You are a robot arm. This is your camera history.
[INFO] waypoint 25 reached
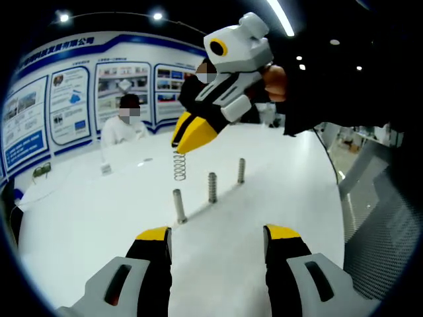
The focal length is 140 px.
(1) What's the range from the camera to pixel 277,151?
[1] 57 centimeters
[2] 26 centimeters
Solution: 1
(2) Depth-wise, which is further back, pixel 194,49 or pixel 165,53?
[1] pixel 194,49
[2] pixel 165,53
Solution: 1
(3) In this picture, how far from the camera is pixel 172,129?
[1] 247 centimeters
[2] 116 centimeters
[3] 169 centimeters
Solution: 1
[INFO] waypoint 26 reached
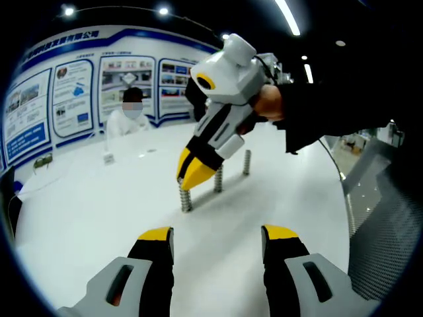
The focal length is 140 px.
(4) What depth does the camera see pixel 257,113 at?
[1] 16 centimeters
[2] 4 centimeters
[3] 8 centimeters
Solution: 1
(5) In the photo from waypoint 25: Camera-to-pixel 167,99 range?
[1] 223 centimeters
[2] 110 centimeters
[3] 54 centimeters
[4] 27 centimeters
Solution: 1
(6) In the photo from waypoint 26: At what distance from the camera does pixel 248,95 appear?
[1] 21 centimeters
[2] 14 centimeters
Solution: 2
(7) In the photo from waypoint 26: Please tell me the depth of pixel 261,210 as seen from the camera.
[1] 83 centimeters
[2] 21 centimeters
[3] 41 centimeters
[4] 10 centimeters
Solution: 2
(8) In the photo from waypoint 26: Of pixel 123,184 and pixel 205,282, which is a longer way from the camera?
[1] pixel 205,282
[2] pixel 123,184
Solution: 2
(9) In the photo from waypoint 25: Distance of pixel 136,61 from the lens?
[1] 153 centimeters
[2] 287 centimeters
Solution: 1
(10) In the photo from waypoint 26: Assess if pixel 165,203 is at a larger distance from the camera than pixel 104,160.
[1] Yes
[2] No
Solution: 2
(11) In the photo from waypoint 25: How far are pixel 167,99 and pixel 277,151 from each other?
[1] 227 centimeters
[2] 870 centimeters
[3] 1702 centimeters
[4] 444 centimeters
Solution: 1
